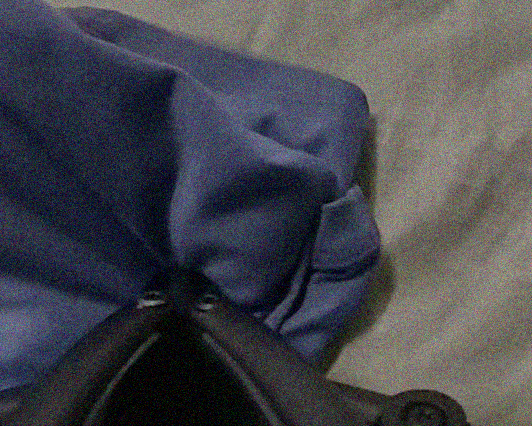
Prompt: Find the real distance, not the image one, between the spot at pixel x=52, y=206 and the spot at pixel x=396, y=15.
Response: 6.5 inches

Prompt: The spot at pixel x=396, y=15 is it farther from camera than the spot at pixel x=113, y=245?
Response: yes

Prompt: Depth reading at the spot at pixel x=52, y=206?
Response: 3.8 inches

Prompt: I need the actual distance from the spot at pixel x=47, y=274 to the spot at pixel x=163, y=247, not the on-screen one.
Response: 1.6 inches

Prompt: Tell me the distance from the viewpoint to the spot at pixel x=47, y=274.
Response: 3.8 inches

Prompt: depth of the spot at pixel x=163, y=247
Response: 4.4 inches

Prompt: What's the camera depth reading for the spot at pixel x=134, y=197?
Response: 4.2 inches

